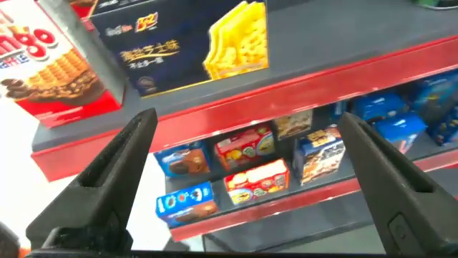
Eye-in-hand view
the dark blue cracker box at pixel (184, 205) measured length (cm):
13.2
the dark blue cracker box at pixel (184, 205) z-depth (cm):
53.4
